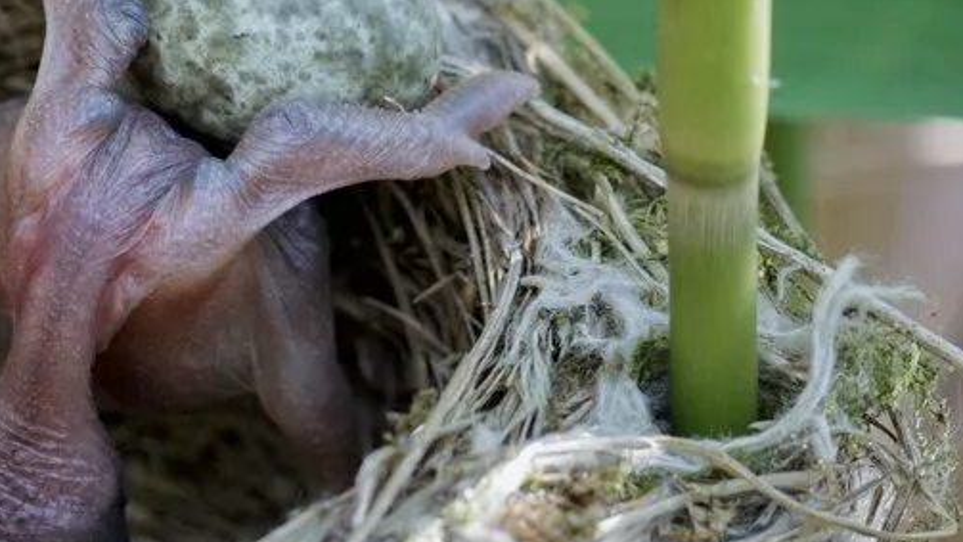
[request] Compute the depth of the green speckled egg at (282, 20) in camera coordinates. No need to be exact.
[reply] 22 centimeters
